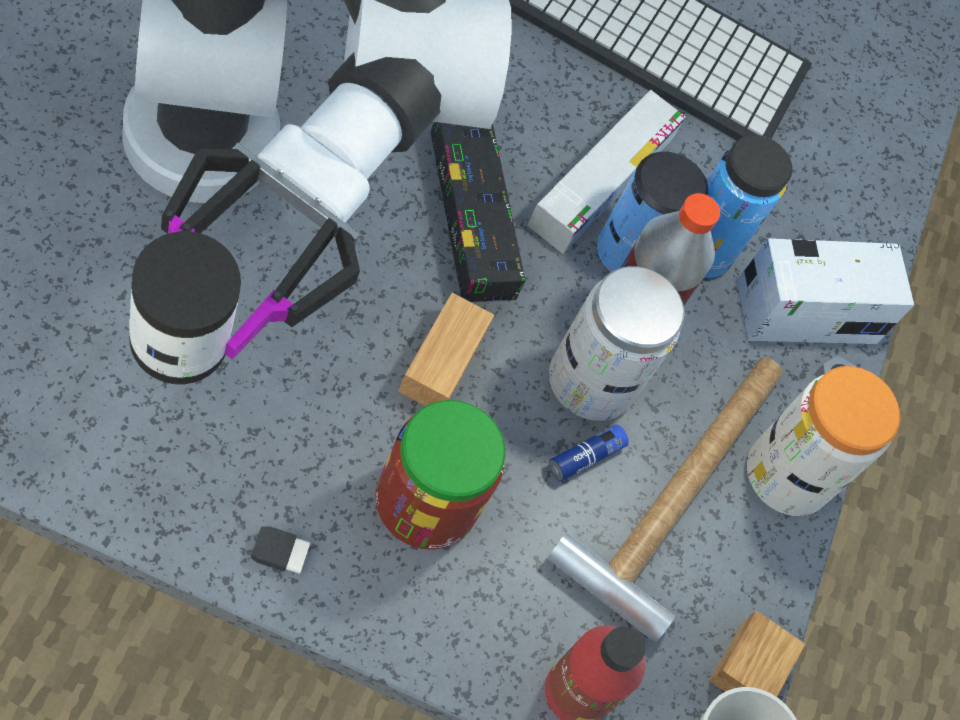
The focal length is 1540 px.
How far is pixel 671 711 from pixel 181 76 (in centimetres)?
63.5

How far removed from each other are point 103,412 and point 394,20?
1.286ft

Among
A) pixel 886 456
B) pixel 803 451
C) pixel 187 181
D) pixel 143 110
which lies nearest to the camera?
pixel 187 181

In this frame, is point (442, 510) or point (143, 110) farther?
point (143, 110)

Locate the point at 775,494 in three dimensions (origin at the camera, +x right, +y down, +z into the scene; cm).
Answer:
(25.1, 11.4, 130.7)

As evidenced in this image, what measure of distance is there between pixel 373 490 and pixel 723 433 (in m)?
0.307

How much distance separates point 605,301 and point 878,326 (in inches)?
12.56

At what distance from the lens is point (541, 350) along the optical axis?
1.352 meters

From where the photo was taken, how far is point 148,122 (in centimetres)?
132.6

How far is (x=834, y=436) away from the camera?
3.968ft

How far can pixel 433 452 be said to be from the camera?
3.795 ft

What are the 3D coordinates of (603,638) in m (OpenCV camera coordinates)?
(0.090, 0.204, 1.129)

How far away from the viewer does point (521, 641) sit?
4.021 feet

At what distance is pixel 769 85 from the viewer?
153.3cm

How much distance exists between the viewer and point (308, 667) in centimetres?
203.8

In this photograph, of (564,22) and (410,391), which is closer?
(410,391)

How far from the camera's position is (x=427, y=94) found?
1134 millimetres
